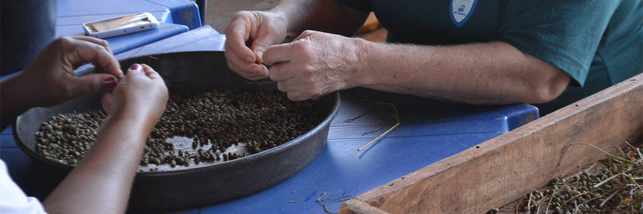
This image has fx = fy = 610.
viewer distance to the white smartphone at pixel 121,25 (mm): 1076
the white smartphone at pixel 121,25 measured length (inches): 5
